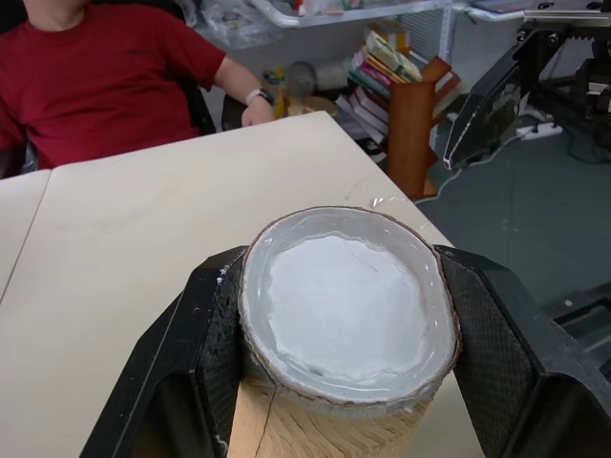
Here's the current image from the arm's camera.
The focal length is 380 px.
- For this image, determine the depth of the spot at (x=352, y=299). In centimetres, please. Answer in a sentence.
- The camera sees the spot at (x=352, y=299) at a depth of 8.7cm.
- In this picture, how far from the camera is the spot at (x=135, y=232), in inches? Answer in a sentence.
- The spot at (x=135, y=232) sits 15.1in from the camera.
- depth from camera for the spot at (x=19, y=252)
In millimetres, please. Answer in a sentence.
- From where the picture was taken, the spot at (x=19, y=252) is about 379mm away.
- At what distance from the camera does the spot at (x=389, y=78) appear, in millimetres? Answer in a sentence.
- The estimated depth of the spot at (x=389, y=78) from the camera is 1190mm.
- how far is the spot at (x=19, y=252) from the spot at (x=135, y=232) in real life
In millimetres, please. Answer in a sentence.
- The distance of the spot at (x=135, y=232) from the spot at (x=19, y=252) is about 119mm.
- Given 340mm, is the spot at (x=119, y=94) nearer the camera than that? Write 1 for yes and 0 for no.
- 0
